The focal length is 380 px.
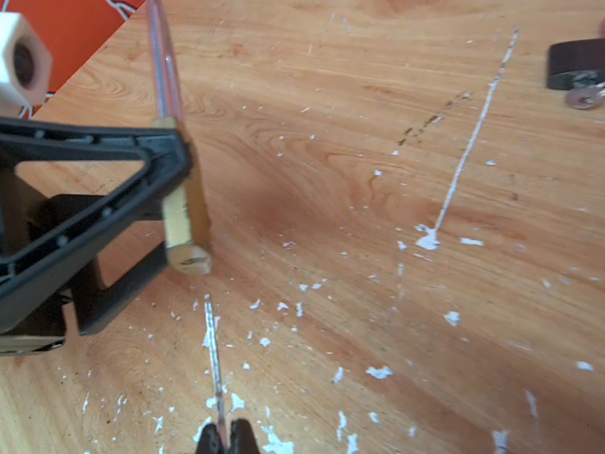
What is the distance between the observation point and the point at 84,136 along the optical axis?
116 mm

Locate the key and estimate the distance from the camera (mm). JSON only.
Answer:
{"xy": [212, 349], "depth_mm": 230}

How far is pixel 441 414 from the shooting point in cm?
19.1

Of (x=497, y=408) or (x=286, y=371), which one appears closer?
(x=497, y=408)

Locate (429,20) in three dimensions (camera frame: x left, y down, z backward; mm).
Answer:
(-100, -160, -341)

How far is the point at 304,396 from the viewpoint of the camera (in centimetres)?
20.7

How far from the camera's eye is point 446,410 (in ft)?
0.63

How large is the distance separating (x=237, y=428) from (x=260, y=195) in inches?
8.47

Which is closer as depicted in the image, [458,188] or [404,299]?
[404,299]

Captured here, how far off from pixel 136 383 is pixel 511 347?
210mm

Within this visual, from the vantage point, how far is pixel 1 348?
0.12 metres

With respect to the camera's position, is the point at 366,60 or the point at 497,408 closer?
the point at 497,408

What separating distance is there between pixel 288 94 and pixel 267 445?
0.26 metres

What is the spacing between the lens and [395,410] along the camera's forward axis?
0.20 meters

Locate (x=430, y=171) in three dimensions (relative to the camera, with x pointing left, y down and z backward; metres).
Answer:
(-0.077, -0.033, -0.262)

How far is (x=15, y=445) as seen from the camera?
0.23 m

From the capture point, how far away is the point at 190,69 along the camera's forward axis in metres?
0.42

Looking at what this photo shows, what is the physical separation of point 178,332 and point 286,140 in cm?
16.5
